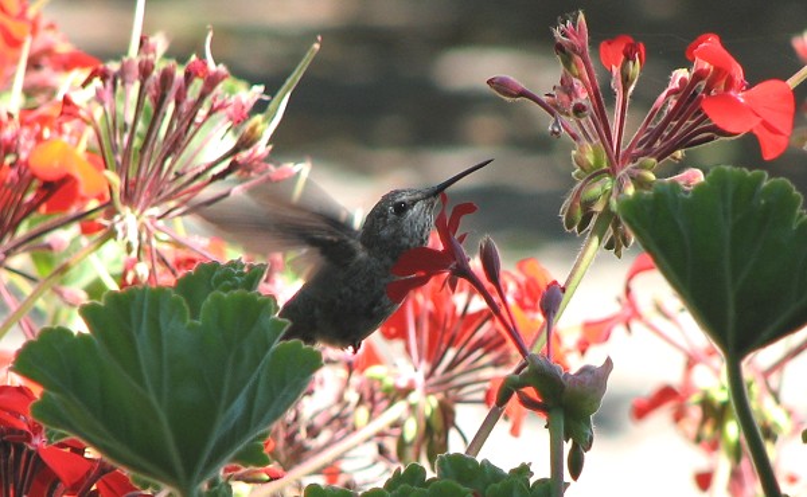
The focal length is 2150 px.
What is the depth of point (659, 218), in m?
0.528
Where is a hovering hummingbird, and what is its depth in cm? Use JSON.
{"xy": [346, 259], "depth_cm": 79.3}
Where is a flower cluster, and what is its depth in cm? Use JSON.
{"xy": [661, 129], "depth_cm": 62.1}
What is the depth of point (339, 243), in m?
0.790
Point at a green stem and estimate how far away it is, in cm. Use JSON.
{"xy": [538, 344], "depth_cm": 59.2}
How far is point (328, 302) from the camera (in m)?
0.776
